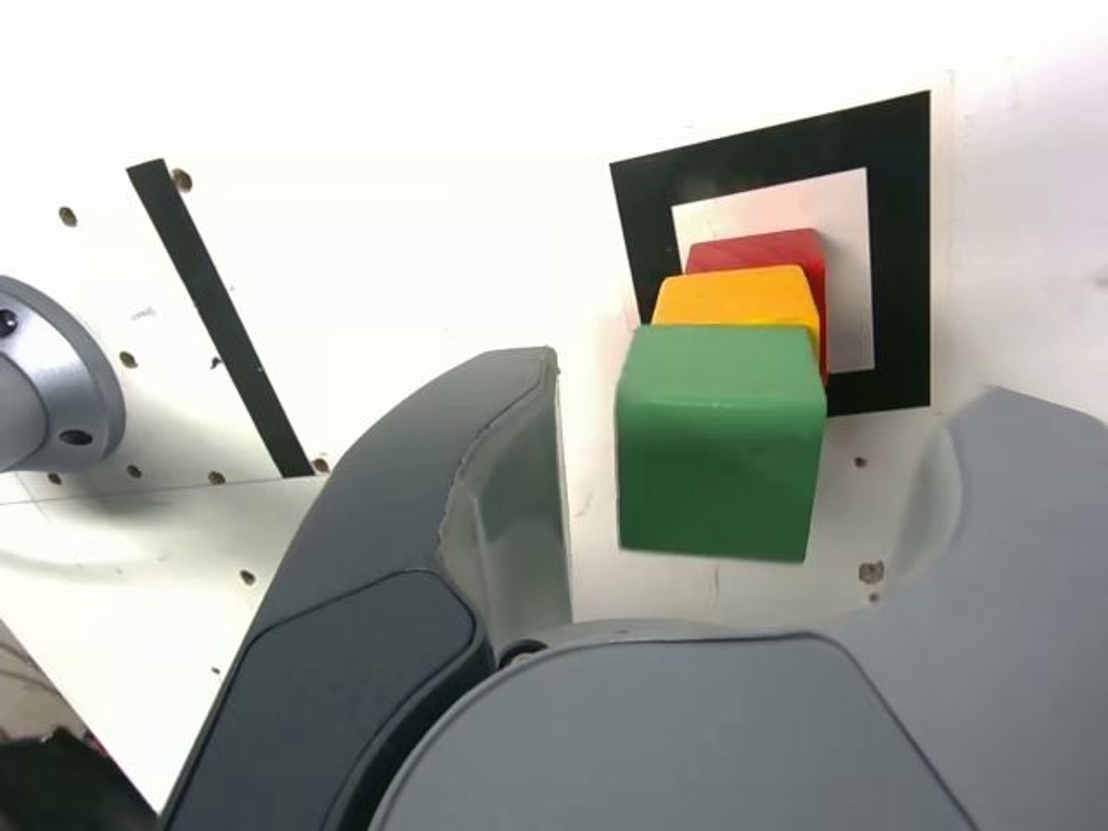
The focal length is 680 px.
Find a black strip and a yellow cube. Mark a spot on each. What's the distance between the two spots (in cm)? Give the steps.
Black strip: at (156, 189), depth ~ 27.1 cm
Yellow cube: at (748, 295), depth ~ 17.4 cm
Gap in the image plane ~ 21.8 cm
Depth gap = 27.1 - 17.4 = 9.7 cm
Distance = sqrt(gap in the image plane**2 + depth gap**2) = sqrt(21.8**2 + 9.7**2) = 23.9 cm
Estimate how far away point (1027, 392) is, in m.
0.233
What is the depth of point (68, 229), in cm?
29.0
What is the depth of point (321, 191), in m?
0.255
